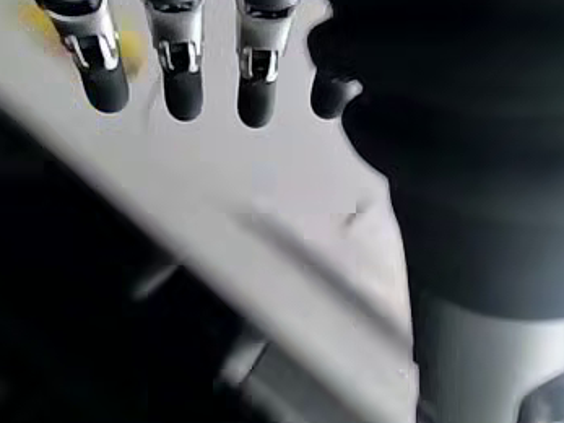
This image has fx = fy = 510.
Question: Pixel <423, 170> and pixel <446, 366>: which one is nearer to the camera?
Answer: Pixel <423, 170>

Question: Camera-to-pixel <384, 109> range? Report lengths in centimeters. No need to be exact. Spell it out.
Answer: Seven centimetres

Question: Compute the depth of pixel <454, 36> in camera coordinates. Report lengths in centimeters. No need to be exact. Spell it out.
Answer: Five centimetres

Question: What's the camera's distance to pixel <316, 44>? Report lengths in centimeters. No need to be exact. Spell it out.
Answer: Eight centimetres

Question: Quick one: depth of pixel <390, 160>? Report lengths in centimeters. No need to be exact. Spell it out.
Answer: Seven centimetres

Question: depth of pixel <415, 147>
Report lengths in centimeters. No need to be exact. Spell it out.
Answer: Six centimetres

